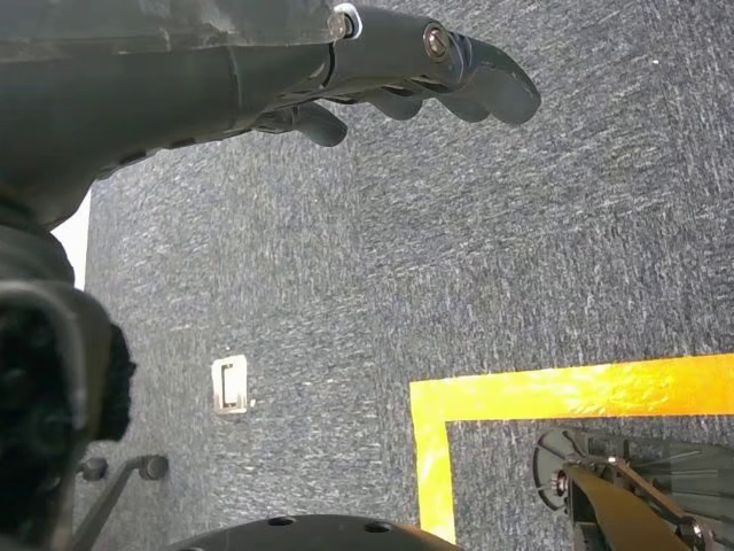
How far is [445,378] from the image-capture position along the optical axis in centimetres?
61.1

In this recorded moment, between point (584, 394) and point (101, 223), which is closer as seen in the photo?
point (584, 394)

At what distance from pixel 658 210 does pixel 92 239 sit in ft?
3.96

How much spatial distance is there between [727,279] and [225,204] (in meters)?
0.80

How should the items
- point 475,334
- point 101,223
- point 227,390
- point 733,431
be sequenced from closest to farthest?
point 733,431 → point 475,334 → point 227,390 → point 101,223

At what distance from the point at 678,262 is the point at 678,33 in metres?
0.26

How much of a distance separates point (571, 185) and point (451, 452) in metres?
0.35

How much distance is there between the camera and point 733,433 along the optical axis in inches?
16.65

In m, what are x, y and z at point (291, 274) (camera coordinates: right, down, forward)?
(-0.118, -0.001, 0.807)

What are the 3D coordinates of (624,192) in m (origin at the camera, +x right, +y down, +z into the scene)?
(0.283, -0.092, 0.522)

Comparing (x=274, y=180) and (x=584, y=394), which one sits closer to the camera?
(x=584, y=394)

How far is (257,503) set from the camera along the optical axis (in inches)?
30.28

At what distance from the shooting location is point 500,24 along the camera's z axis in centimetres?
66.0

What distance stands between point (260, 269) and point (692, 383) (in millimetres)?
645

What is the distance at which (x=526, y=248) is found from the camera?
1.896 ft

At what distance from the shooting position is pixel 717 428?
0.43m

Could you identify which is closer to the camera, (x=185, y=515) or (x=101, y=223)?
(x=185, y=515)

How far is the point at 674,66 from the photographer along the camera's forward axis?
1.688ft

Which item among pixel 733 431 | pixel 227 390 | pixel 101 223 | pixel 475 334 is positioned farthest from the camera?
pixel 101 223

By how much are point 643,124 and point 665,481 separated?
0.37 metres

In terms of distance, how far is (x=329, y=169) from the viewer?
0.80 m

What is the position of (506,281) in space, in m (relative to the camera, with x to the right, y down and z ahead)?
(0.168, 0.008, 0.586)

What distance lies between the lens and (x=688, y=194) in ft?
1.58
